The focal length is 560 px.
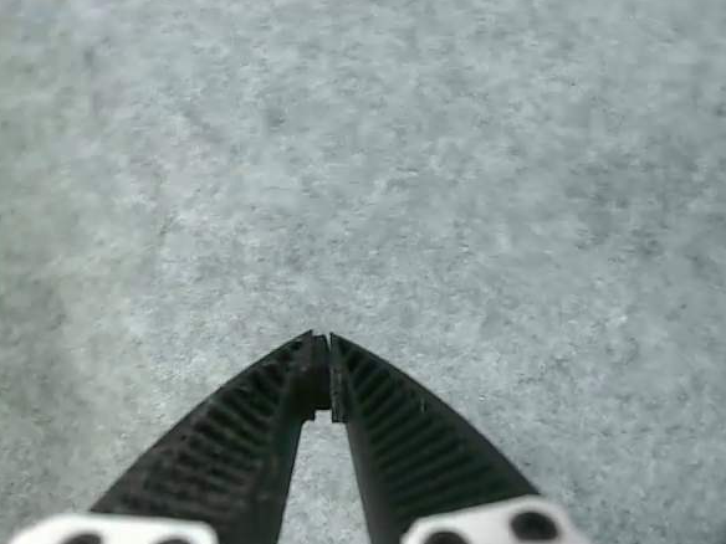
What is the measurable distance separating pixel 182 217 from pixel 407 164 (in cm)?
9.8

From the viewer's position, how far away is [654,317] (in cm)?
23.2

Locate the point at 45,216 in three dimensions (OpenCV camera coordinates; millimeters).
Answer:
(-138, -24, 246)

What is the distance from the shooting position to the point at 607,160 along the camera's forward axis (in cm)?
22.2

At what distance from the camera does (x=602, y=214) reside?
0.226 metres

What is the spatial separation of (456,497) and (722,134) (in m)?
0.200

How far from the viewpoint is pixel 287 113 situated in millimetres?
228

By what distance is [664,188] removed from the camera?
222mm

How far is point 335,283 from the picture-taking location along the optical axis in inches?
9.49

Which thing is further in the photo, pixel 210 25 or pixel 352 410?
pixel 210 25

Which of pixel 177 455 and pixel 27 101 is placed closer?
pixel 177 455

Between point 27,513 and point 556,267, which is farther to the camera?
point 27,513

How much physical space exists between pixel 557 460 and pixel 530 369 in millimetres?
44

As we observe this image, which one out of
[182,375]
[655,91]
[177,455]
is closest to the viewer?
[177,455]

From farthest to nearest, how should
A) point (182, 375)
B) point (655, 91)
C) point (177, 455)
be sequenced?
point (182, 375)
point (655, 91)
point (177, 455)

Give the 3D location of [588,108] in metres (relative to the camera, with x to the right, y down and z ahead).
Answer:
(0.087, -0.063, 0.218)

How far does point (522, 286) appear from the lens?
9.23 inches

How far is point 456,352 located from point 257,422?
15.3 centimetres

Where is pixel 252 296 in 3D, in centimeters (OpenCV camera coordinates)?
(-4.8, 1.1, 24.6)

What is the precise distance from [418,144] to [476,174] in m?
0.026

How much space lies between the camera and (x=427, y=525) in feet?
0.249

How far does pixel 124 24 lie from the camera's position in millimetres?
226

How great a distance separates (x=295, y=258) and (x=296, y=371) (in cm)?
12.7
